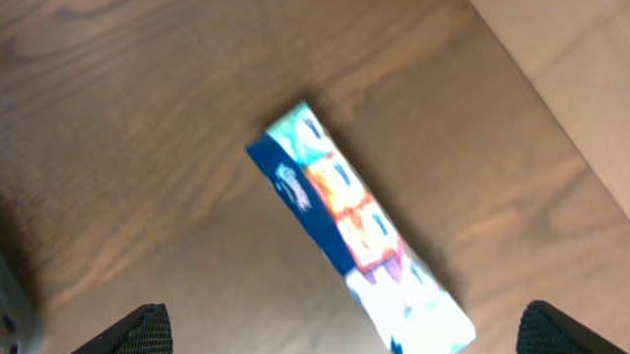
> I need to know which of the spot at (187, 212) and the spot at (405, 280) is farther from the camera. Format: JSON
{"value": "spot at (187, 212)"}
> Under 200 mm from the camera, the spot at (60, 132)? Format: JSON
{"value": false}
> Based on this photo, what's the distance between the spot at (463, 135) and the spot at (405, 280) (mm)? Format: JSON
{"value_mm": 169}
> How much is the distance from the spot at (60, 132) to the spot at (391, 131) (mm)? Format: JSON
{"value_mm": 357}
